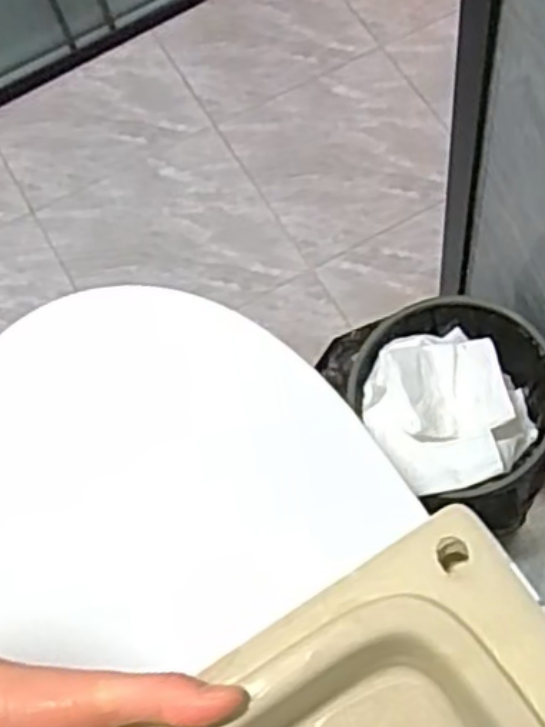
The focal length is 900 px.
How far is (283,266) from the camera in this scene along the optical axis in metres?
1.375

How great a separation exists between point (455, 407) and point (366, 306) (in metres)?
0.393

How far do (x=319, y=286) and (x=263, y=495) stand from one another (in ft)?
1.849

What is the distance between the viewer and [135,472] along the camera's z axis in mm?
864

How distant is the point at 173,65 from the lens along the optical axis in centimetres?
158.0

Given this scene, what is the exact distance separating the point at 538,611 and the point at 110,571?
55.9 centimetres

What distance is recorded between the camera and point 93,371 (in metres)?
0.869

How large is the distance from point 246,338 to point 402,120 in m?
0.737

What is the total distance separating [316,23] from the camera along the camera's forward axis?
1578mm

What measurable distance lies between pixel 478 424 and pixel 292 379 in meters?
0.228

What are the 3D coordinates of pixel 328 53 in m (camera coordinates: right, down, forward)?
(0.101, -0.517, 1.547)

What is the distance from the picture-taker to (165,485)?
2.821 ft

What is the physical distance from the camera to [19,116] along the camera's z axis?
1.570m

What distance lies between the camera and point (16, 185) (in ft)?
4.982

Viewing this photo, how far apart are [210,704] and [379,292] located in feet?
3.396

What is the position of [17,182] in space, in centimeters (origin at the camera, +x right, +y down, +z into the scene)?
(-38.7, -27.9, 151.4)

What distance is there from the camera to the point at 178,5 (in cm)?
162.4

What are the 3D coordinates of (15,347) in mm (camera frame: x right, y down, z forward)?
(-227, -12, 866)
